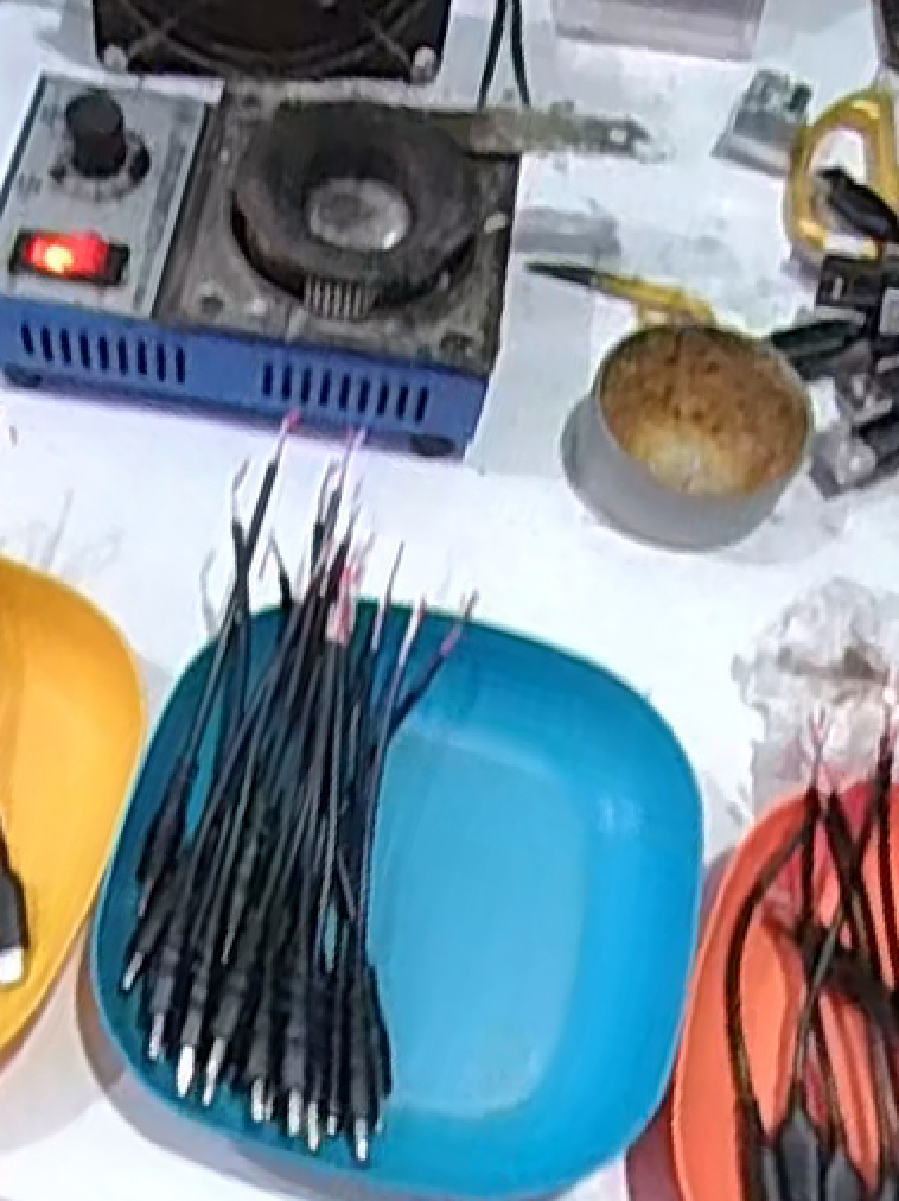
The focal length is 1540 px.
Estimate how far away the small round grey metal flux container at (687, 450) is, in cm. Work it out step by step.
Opposite edges: (560, 438), (811, 436)
Physical span ~ 7.5 cm
Span in the image = sqrt((811 - 560)**2 + (438 - 436)**2) = 251 px
Distance from the camera = focal length * physical span / span in the image = 1540 * 7.5 / 251 = 46.0 cm
